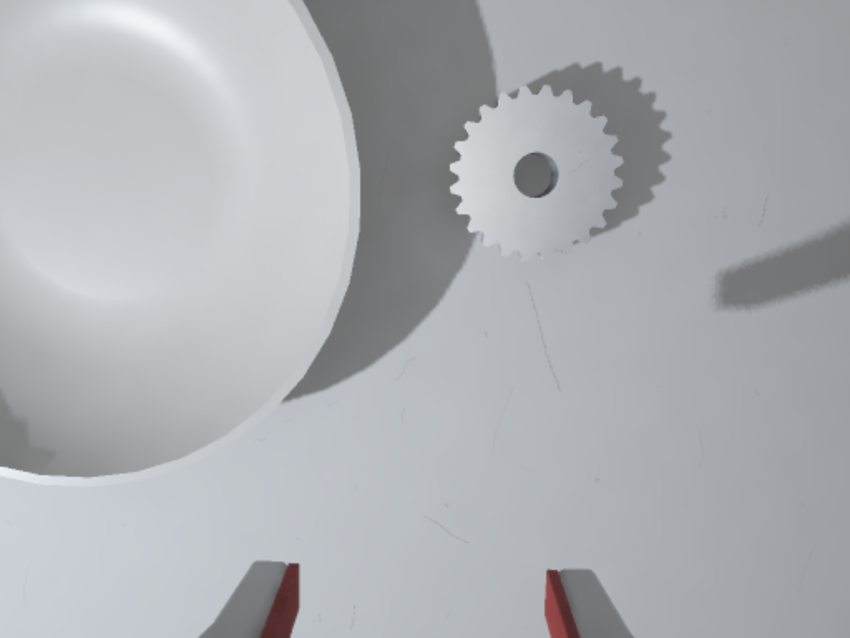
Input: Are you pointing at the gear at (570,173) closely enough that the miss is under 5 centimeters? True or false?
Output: False.
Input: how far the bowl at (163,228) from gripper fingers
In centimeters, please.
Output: 14.8 centimeters.
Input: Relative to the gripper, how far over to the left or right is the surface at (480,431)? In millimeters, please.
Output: 19 millimeters to the right.
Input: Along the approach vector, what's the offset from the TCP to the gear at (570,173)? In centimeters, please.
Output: 8.5 centimeters.
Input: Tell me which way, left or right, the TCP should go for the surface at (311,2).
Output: Left.
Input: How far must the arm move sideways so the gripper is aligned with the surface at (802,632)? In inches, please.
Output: 5.3 inches to the right.
